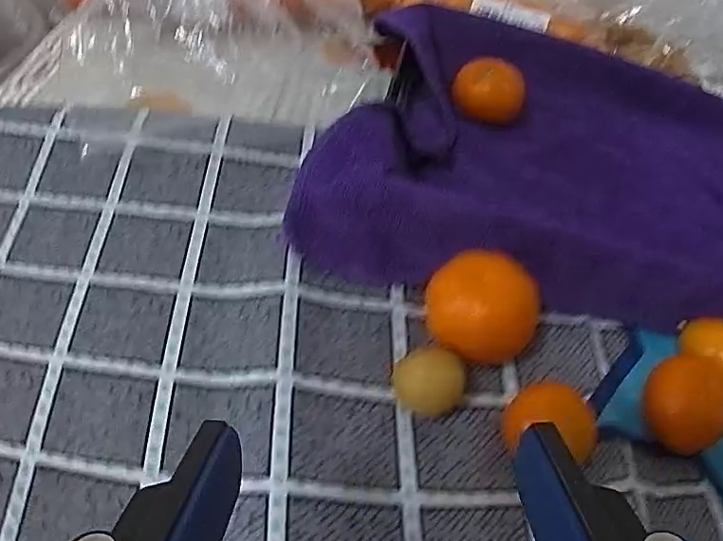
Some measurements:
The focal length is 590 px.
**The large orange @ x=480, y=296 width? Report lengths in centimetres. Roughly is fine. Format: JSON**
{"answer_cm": 4}

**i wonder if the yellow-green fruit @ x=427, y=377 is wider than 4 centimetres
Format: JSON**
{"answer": false}

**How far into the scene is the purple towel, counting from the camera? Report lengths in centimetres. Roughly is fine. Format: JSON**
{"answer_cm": 31}

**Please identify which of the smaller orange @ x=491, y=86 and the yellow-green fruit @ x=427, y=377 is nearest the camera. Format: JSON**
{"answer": "yellow-green fruit"}

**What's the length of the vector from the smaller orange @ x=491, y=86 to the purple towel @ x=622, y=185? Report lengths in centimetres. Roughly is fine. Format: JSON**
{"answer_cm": 9}

